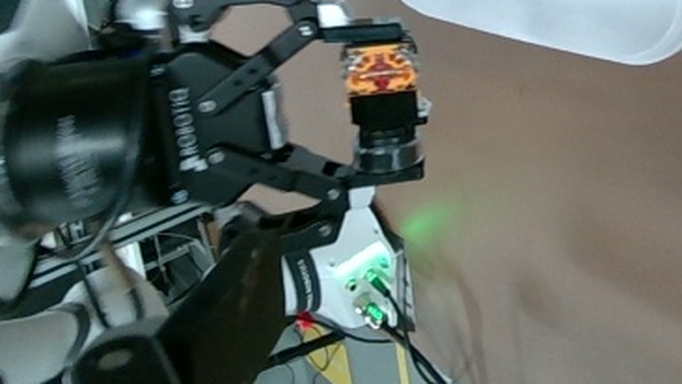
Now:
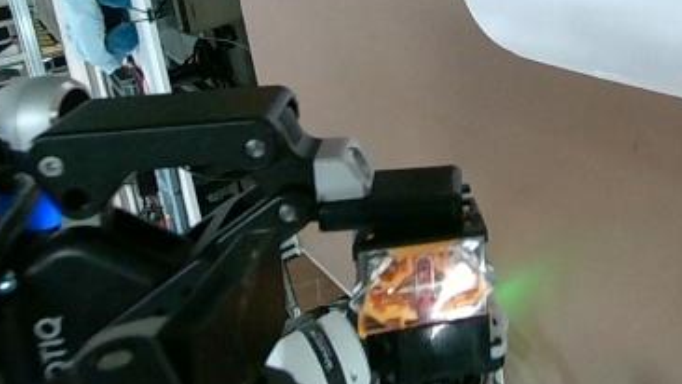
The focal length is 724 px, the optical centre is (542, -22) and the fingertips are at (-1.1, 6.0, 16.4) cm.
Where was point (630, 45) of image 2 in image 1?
[502, 5]
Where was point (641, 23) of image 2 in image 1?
out of view
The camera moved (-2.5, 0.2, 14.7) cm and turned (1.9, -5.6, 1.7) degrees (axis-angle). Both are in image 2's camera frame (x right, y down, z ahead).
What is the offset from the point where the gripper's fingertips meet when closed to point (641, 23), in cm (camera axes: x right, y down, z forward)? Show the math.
Match in image 1: out of view, so can't triangulate
Depth by eye ≈ 38.5 cm
Right of the camera = (x - centre x) * depth / focal length = (641 - 542) * 38.5 / 724 = 5.3 cm
Down from the camera = (y - centre y) * depth / focal length = (23 - (-22)) * 38.5 / 724 = 2.4 cm
Offset = (right, down, depth) - fingertips = (5.3, 2.4, 38.5) - (-1.1, 6.0, 16.4) = (6.4, -3.6, 22.1) cm
Between the fingers? no
